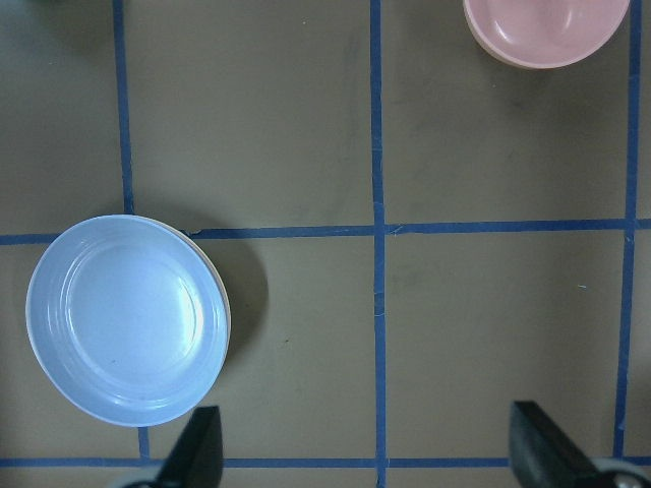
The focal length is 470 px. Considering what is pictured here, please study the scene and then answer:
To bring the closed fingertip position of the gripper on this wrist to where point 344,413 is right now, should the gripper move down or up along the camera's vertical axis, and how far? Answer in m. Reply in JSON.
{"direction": "down", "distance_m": 0.115}

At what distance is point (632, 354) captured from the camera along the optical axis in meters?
0.46

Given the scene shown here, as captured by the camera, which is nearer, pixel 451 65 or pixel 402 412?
pixel 451 65

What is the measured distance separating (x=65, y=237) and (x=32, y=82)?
160 millimetres

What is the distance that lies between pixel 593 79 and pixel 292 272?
1.111ft

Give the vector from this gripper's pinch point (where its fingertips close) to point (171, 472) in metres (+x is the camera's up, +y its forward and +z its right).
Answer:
(0.004, -0.049, -0.048)

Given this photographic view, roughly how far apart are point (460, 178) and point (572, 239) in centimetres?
12.3

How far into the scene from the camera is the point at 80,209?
475 mm

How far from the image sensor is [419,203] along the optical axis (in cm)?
45.8

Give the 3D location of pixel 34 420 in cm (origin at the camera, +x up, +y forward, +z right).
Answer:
(-18.8, 50.1, -31.3)

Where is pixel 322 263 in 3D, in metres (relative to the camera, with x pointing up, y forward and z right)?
(-0.020, 0.468, -0.005)

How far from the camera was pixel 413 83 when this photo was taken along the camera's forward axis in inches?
17.62

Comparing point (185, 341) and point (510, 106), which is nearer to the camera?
point (510, 106)

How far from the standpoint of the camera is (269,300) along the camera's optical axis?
0.47m

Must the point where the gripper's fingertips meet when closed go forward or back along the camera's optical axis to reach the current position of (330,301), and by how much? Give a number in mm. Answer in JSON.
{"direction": "forward", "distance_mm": 312}

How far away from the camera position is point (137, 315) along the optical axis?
1.561 feet

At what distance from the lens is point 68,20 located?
456 millimetres

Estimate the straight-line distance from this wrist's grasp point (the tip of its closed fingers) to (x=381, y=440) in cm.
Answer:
35.5

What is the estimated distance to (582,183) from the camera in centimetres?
45.0

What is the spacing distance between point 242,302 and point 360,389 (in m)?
0.15

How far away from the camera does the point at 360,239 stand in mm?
464

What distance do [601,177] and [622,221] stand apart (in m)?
0.05

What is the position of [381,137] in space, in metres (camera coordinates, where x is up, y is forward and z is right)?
(0.102, 0.454, 0.052)

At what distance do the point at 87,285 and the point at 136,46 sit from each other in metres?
0.24

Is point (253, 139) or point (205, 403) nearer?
point (253, 139)
